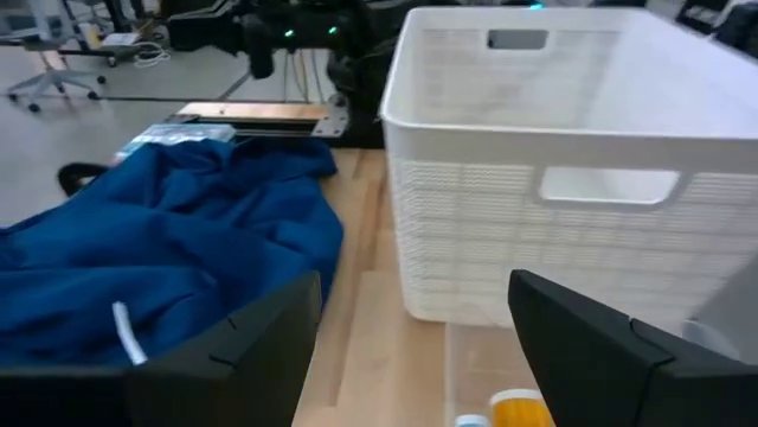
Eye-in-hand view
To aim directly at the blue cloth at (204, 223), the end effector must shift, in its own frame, down.
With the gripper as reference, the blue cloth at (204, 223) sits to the left.
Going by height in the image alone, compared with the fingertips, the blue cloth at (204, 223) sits higher.
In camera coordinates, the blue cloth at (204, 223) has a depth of 38.6 centimeters.
